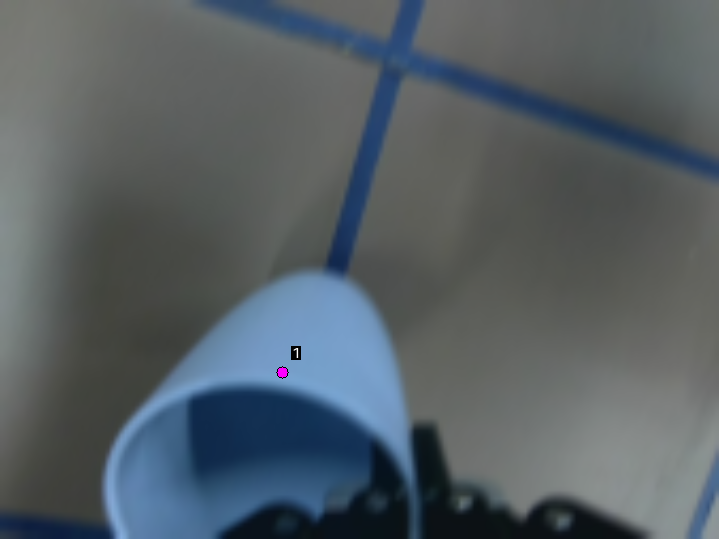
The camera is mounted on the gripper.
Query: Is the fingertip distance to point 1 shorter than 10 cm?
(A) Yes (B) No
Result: A
